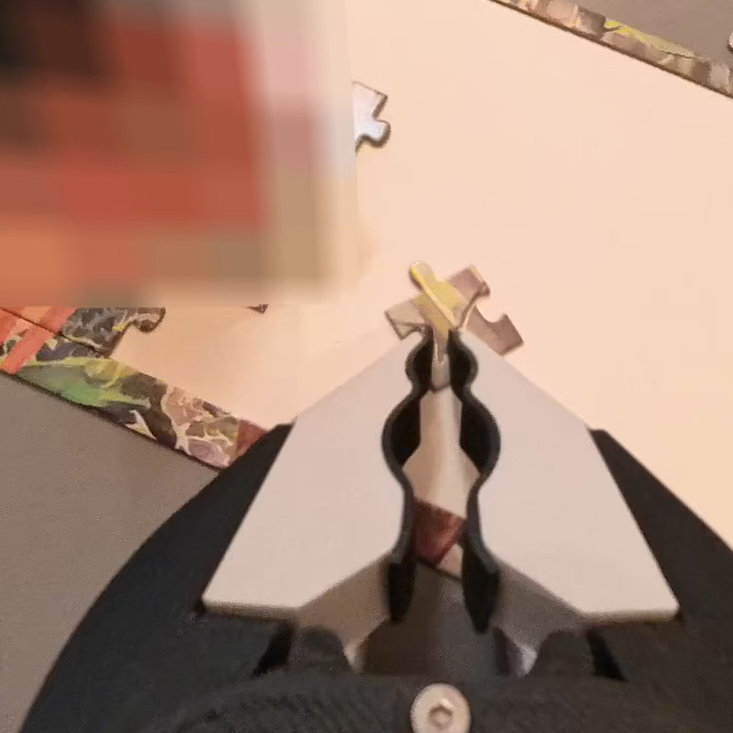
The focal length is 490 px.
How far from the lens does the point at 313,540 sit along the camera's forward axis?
74 millimetres

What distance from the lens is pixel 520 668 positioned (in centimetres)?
12.9

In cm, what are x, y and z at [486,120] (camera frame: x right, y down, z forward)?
(4.7, -9.2, 18.1)

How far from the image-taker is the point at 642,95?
0.587ft

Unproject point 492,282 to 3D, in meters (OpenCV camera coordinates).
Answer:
(0.045, -0.028, 0.162)

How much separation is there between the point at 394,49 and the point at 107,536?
0.193 m

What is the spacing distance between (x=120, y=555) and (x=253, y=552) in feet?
0.309

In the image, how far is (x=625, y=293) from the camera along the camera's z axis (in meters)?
0.157

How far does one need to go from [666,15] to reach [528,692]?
25.3 cm

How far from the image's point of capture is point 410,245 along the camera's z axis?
0.169 meters

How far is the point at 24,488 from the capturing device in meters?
0.157

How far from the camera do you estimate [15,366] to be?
16.7 cm

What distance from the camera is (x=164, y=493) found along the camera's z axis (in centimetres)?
15.3

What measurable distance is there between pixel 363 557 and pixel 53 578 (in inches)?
4.65

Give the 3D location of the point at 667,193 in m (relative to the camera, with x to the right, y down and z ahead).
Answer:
(0.112, -0.064, 0.167)

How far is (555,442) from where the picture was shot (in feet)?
0.282
